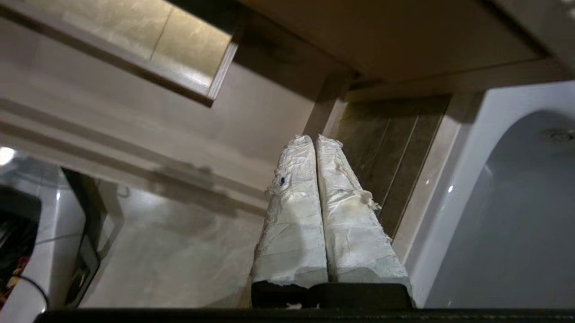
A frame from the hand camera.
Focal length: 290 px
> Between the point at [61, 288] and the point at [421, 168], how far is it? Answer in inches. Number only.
34.1
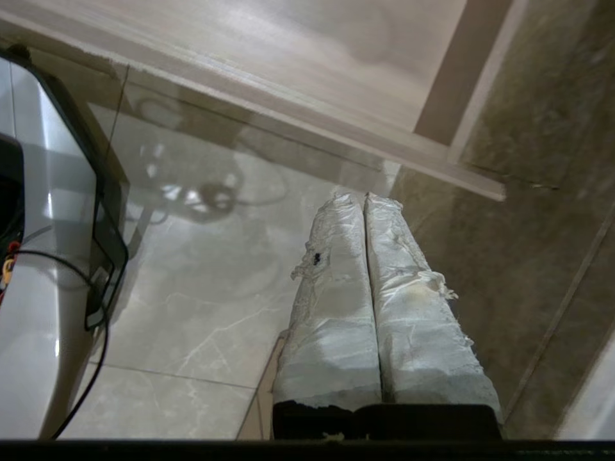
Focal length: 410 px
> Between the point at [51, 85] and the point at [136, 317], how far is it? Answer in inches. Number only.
21.6
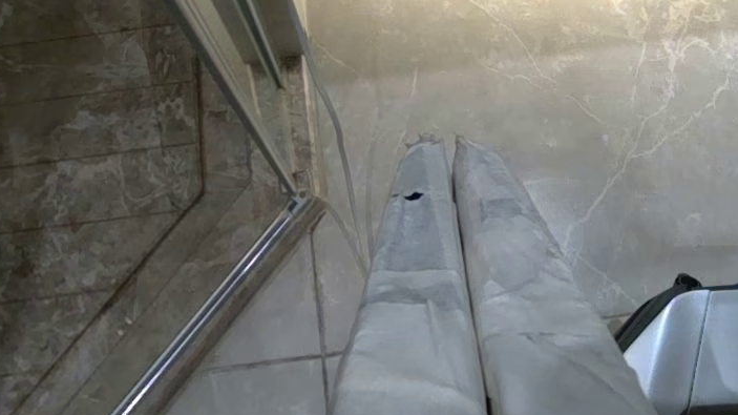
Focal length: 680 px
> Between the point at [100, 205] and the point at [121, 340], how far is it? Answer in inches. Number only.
6.3
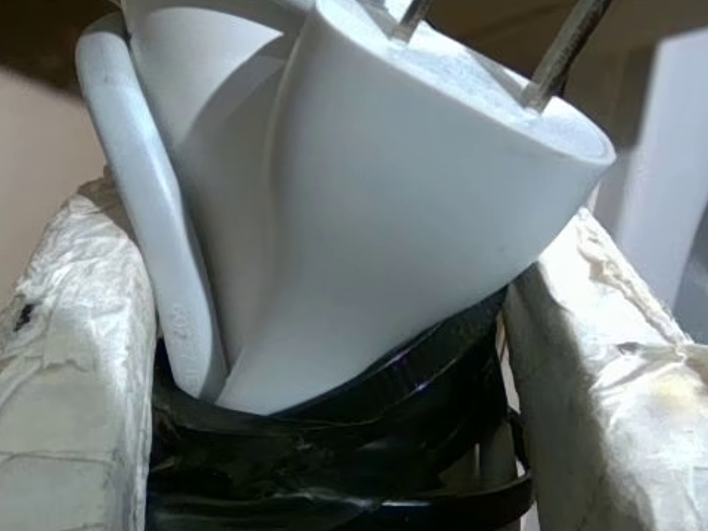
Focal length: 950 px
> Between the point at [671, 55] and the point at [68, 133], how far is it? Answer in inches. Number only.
18.6
